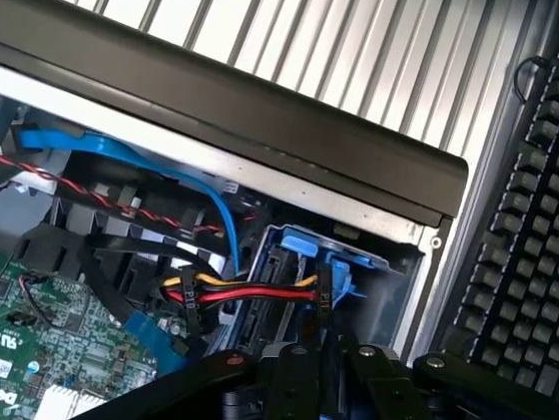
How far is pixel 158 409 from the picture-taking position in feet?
0.27

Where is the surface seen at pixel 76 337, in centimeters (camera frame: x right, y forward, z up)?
(-15.1, 29.5, -9.5)

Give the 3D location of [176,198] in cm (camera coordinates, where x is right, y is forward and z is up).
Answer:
(-5.7, 22.3, 0.6)

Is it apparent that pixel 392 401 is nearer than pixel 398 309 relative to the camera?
Yes

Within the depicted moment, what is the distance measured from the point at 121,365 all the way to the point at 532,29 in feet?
1.51

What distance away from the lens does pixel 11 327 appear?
0.29 meters

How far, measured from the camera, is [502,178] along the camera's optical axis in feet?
1.09

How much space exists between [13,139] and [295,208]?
13.4 cm

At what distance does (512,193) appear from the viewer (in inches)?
12.30

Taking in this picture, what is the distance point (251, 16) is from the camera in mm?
348

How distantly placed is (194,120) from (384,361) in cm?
11.5

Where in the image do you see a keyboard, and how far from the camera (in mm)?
(545, 223), 308 mm

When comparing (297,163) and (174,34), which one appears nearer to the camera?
(297,163)

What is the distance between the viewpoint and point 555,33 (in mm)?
349

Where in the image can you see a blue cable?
(224, 213)

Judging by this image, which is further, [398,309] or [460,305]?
[460,305]

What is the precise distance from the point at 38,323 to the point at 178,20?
0.874 ft

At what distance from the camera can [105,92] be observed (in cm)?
16.1

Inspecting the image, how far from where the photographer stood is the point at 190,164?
16.2 centimetres
